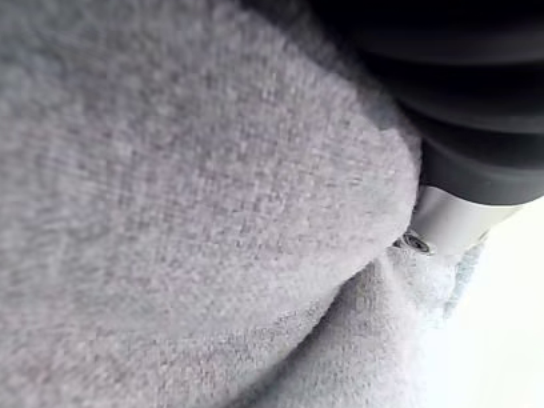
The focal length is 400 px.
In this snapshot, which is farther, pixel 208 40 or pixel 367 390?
pixel 367 390

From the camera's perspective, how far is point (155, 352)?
6.8cm

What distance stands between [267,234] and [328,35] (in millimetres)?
33

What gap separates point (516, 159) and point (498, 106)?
1.3cm

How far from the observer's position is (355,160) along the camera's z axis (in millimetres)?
69

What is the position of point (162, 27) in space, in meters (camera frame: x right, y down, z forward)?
(-0.013, -0.022, 0.050)

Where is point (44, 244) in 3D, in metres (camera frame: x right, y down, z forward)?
(-0.028, 0.005, 0.051)

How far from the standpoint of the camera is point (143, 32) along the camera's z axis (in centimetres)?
4.9

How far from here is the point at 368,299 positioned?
0.087m

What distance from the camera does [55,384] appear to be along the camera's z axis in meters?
0.060

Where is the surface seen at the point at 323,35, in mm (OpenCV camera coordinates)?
(8, -26, 61)

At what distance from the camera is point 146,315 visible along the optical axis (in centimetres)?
6.4

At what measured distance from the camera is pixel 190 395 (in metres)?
0.071

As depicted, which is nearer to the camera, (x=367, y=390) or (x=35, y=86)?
(x=35, y=86)

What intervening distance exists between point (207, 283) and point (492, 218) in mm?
68

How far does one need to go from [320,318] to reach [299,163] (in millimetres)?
36

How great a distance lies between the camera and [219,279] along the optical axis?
0.065 meters

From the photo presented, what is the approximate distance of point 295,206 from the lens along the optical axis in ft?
0.218
